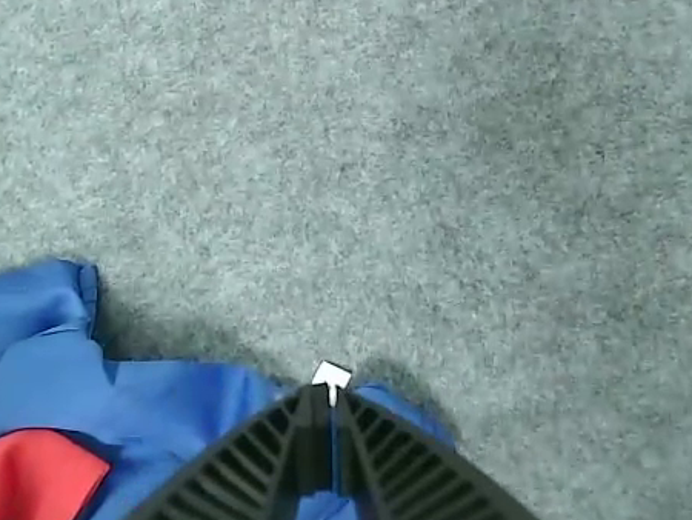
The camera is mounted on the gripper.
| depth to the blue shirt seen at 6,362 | 28.1 cm |
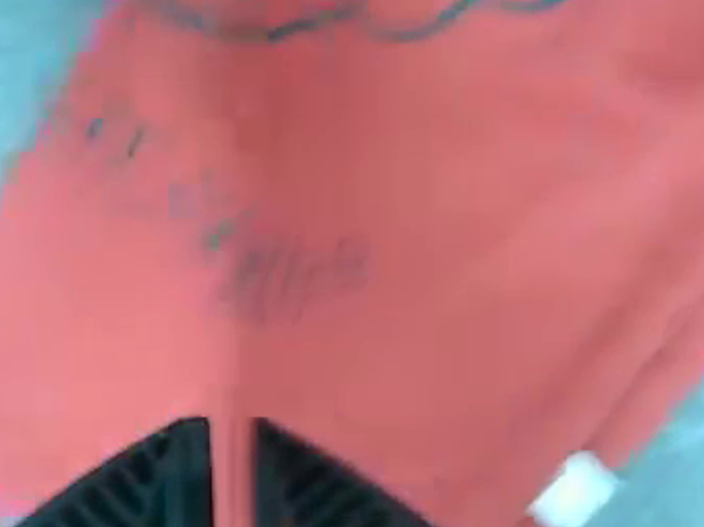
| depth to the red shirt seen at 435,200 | 18.8 cm |
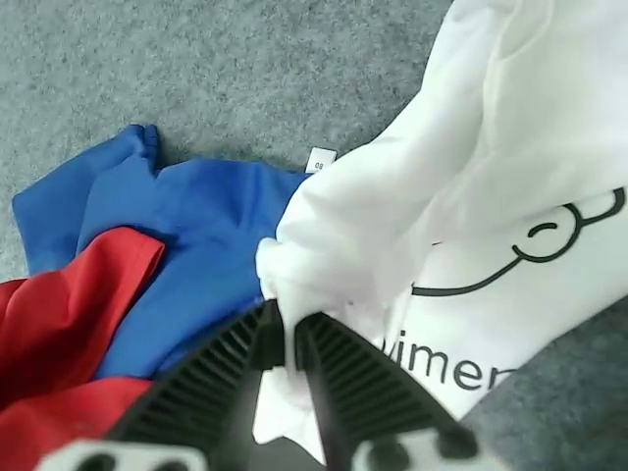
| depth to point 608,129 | 15.9 cm |
